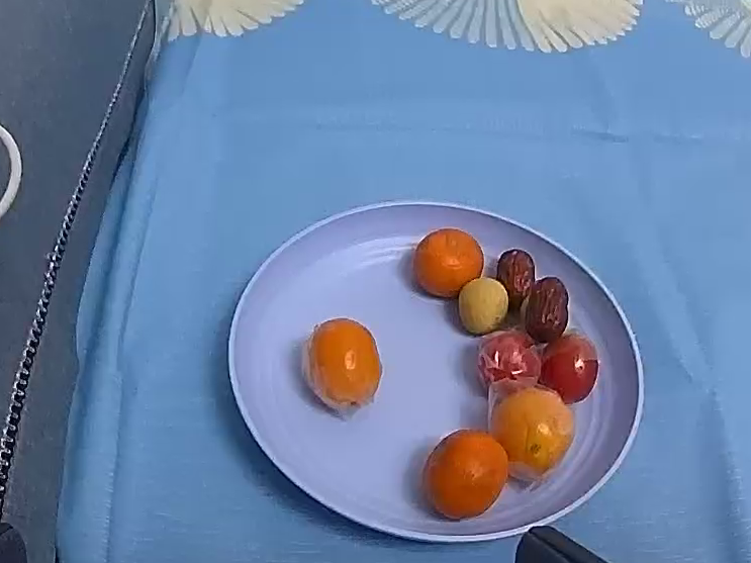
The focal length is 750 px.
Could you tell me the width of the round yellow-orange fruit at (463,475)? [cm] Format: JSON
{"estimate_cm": 3.9}
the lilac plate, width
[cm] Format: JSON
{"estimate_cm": 20.0}
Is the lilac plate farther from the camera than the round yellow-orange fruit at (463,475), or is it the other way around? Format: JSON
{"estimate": "lilac plate"}
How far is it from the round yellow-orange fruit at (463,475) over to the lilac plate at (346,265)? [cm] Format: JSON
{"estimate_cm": 14.6}
